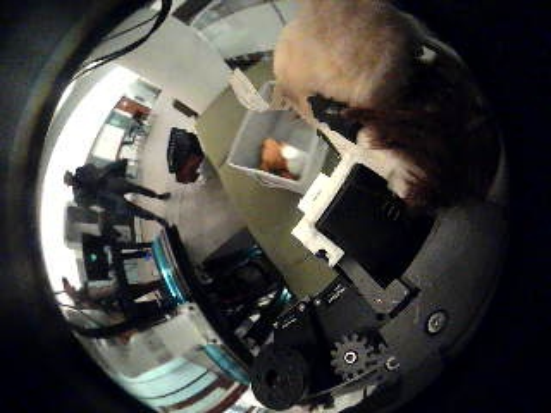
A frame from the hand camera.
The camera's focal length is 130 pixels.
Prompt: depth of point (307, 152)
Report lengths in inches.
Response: 17.6

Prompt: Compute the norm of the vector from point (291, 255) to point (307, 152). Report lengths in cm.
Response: 38.0

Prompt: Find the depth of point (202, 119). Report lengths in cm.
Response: 76.6

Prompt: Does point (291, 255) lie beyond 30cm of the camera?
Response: Yes

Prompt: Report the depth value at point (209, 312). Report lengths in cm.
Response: 25.7

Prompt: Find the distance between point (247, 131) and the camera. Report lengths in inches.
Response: 15.3

